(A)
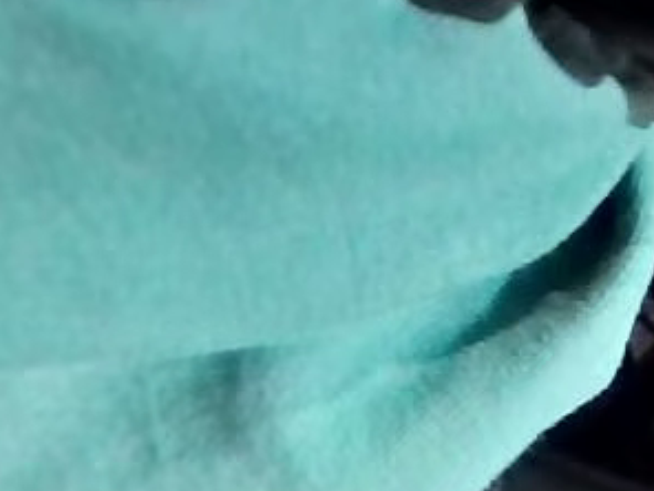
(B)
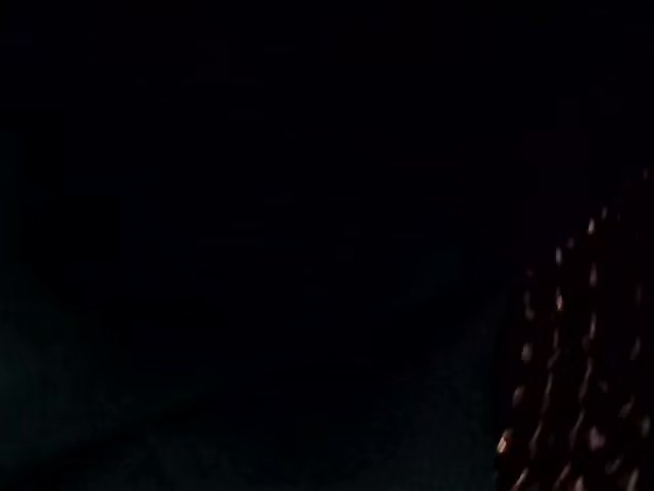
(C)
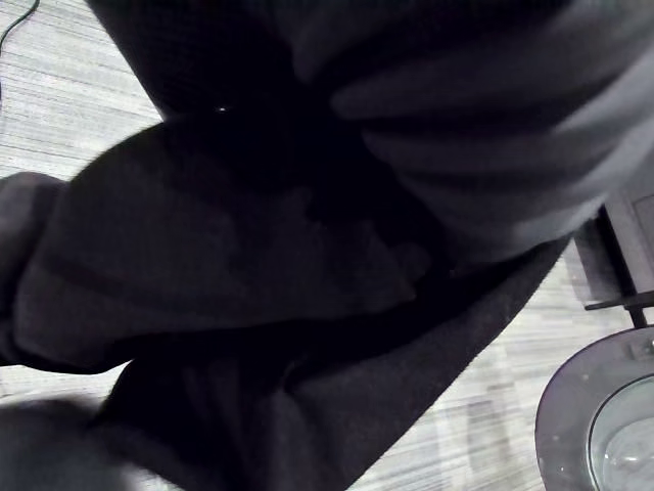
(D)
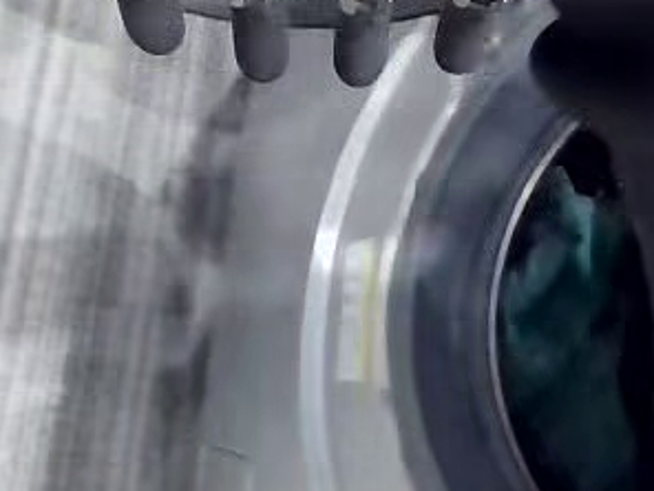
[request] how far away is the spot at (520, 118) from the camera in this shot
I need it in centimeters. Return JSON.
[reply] {"result_cm": 38}
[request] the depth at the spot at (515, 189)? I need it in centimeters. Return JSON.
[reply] {"result_cm": 39}
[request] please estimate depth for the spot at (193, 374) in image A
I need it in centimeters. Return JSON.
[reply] {"result_cm": 8}
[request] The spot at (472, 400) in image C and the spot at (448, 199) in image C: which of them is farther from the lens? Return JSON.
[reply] {"result": "spot at (472, 400) in image C"}
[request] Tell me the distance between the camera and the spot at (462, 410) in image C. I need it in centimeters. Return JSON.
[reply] {"result_cm": 77}
